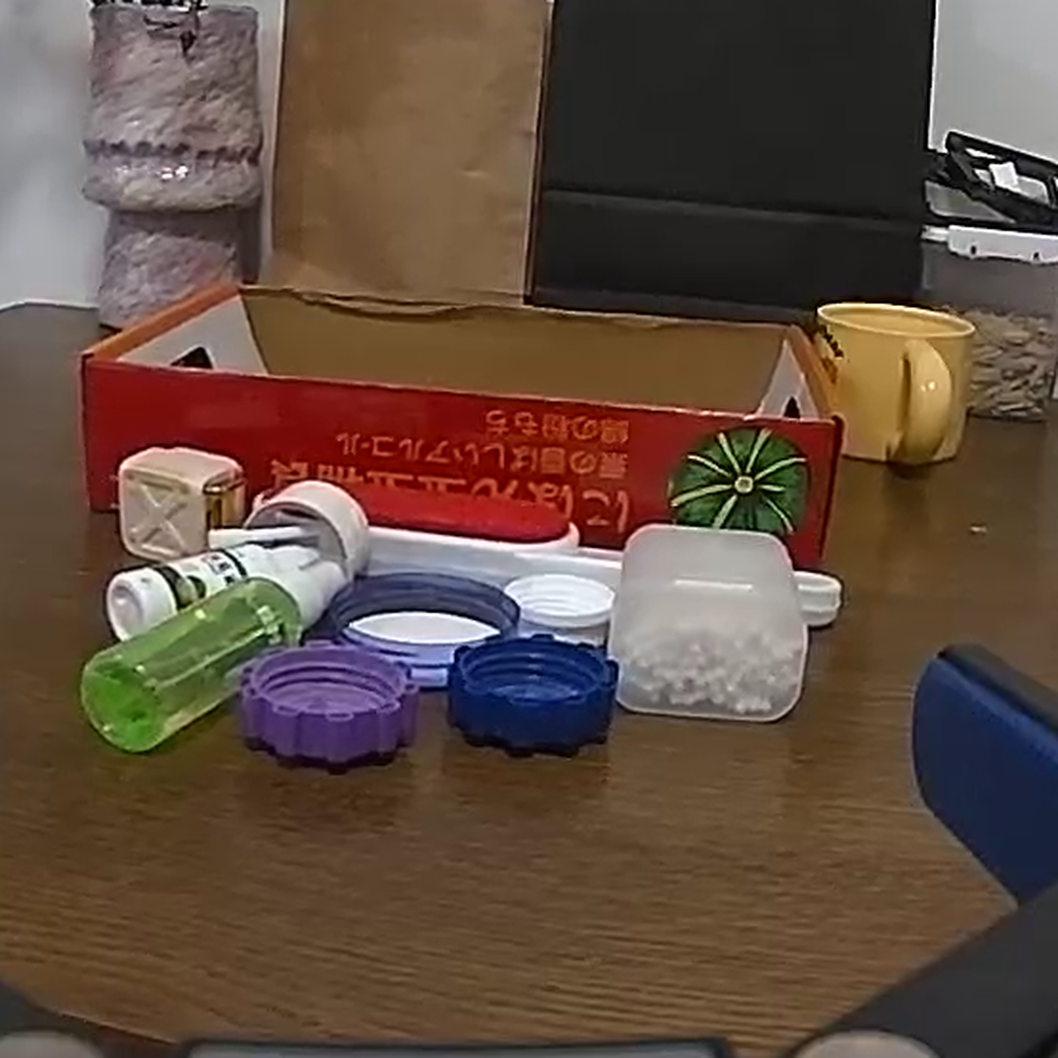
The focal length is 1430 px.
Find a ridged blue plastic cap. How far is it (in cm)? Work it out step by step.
Pixel: (522, 696)
Edges: (445, 695), (613, 695)
Size in the image = 613 − 445 = 168 px
Real size ≈ 5.1 cm
Depth = focal length × real size / size in the image = 1430 × 5.1 / 168 = 43.4 cm
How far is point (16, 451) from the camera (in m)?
0.700
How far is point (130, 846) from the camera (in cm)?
35.3
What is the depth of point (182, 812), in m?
0.376
